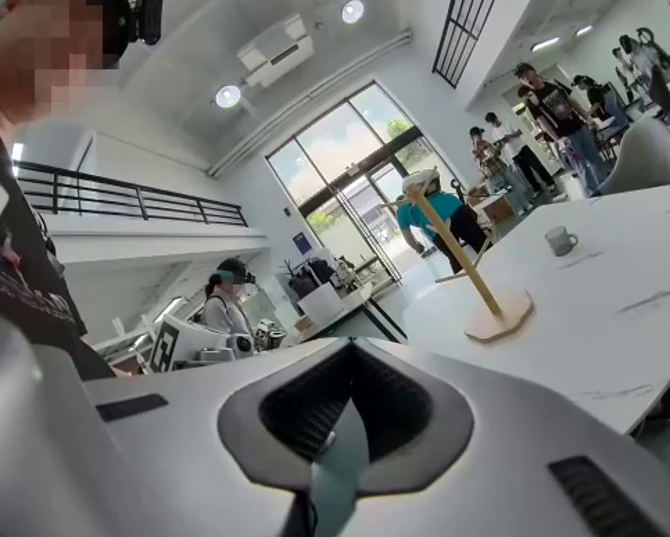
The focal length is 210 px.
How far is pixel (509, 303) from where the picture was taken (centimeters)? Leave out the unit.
36.3
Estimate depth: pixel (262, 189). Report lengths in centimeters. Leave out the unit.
476.1
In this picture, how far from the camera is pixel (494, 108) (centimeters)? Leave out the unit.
320.7
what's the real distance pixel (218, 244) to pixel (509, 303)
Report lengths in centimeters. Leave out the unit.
406.2
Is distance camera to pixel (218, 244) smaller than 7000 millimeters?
Yes
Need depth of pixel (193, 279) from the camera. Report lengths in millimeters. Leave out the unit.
4025
